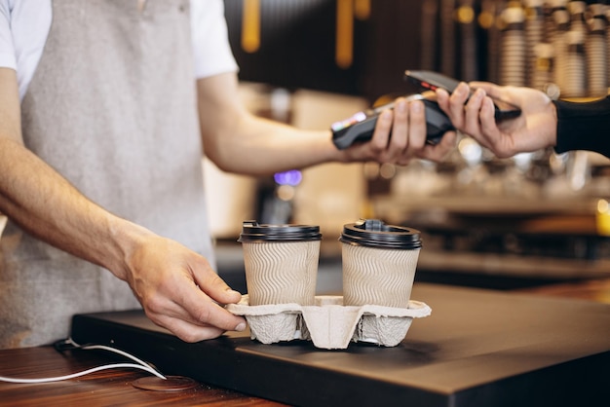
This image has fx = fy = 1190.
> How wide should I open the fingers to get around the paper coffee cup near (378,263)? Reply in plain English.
In reality, the paper coffee cup near (378,263) is 0.09 m wide.
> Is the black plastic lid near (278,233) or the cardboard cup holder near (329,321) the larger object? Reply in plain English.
For the cardboard cup holder near (329,321) versus the black plastic lid near (278,233), the larger object is the cardboard cup holder.
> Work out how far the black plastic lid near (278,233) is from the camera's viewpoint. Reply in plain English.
In camera coordinates, the black plastic lid near (278,233) has a depth of 1.25 m.
